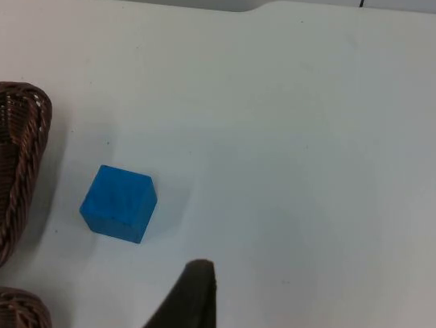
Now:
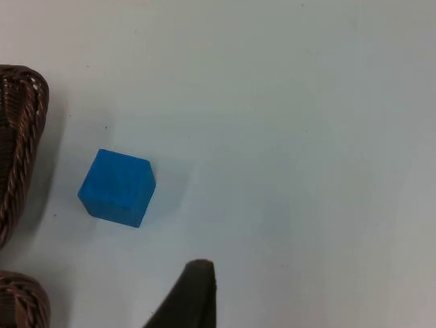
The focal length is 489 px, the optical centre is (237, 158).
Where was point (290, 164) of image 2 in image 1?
[291, 178]
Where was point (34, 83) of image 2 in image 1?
[37, 100]
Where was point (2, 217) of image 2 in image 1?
[3, 233]
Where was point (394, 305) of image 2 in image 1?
[396, 321]
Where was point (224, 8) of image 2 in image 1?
[225, 25]
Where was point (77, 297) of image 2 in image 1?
[78, 314]
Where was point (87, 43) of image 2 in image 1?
[89, 59]
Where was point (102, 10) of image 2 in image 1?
[104, 27]
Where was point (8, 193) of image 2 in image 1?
[10, 209]
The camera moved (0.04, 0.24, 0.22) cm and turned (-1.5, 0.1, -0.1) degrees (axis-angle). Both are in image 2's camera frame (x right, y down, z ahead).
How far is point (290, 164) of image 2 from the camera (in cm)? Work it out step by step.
In image 1: (291, 178)
Lens distortion: small
With the camera's turn undone = (291, 178) rotated by (1.5, -0.1, 0.1) degrees = (290, 165)
Parallax in y = 165 − 164 = 1 px, too small to triangulate
Depth by eye ≈ 50.3 cm
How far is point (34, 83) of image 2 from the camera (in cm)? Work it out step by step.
In image 1: (37, 100)
Lens distortion: small
With the camera's turn undone = (37, 100) rotated by (1.5, -0.1, 0.1) degrees = (35, 87)
Parallax in y = 87 − 83 = 4 px, too small to triangulate
Depth by eye ≈ 46.0 cm
